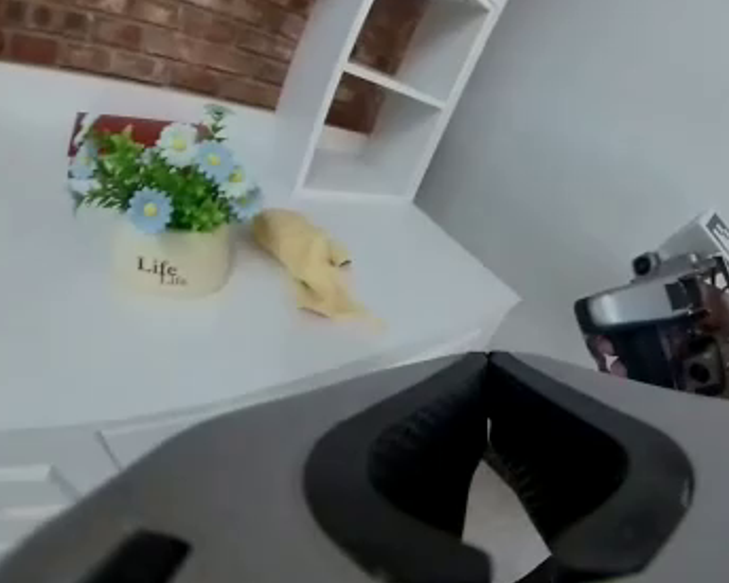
Camera-wise, pixel (395, 314) or pixel (535, 369), which is closer?
=> pixel (535, 369)
What's the range from the camera to pixel (609, 261) in centimeters? A rough figure will do. Just the number.
=> 65
Tell me the distance from the camera to pixel (229, 314). Use centimeters. A rough figure will do. Just the number.
=> 37
Which sits further from the lens, pixel (700, 386) or pixel (651, 79)?
=> pixel (651, 79)
